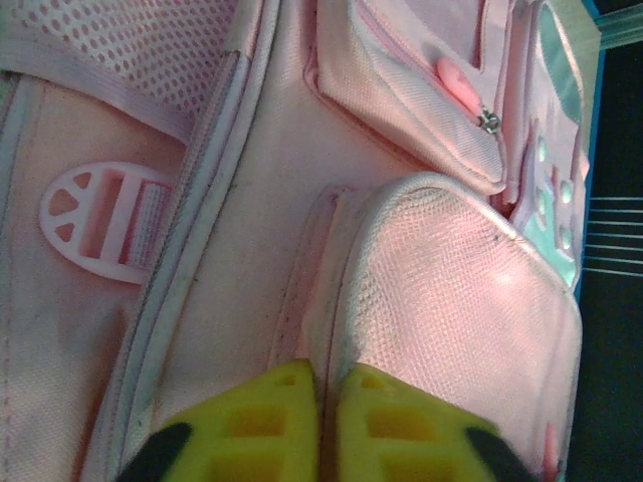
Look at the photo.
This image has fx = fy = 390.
measured depth of the spot at (617, 214)	57 cm
measured depth of the spot at (609, 416)	57 cm
measured depth of the spot at (170, 376)	9 cm
